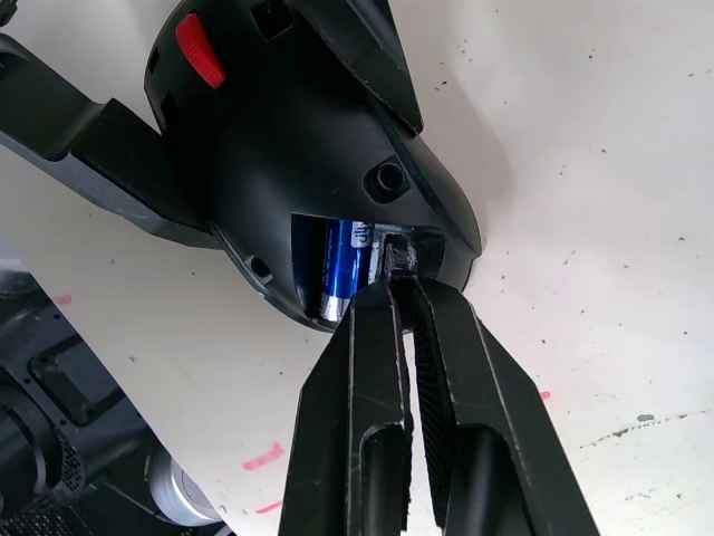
d_depth(the spot at pixel [136, 452], the spot at pixel [625, 269]) ... 214 mm
deeper of the spot at pixel [493, 243] and the spot at pixel [290, 115] ... the spot at pixel [493, 243]
the receiver at pixel [399, 258] depth (from camera) ... 111 mm
